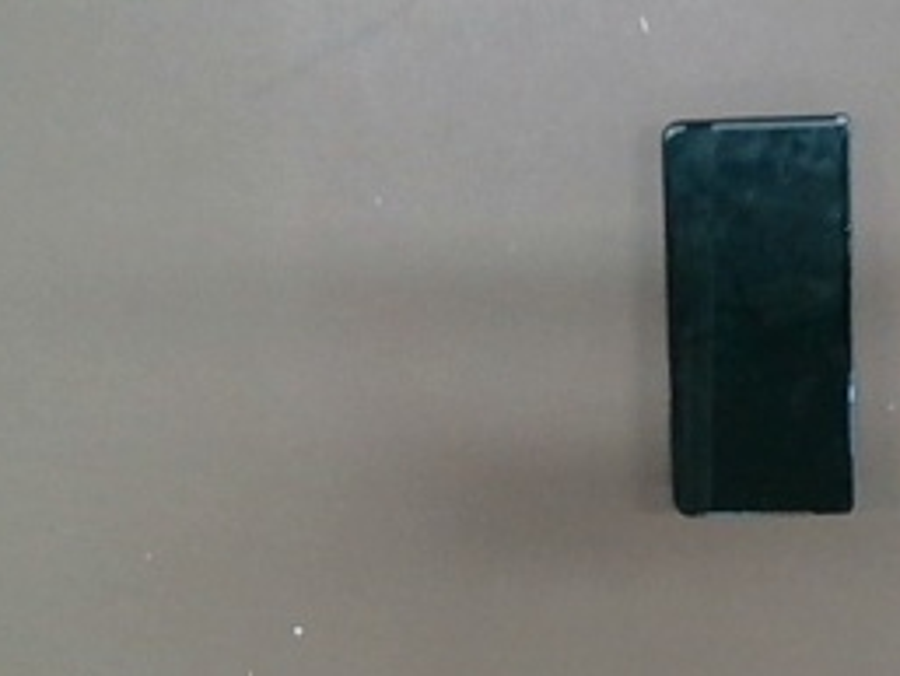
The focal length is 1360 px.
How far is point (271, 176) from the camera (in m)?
0.531
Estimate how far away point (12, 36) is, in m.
0.524
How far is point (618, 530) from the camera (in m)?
0.551
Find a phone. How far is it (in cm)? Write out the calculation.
Location: (758, 320)
Edge pixels: (755, 121), (762, 510)
Size in the image = √((762 - 755)² + (510 - 121)²) = 389 px
True size ≈ 15.4 cm
Depth = focal length × true size / size in the image = 1360 × 15.4 / 389 = 53.8 cm
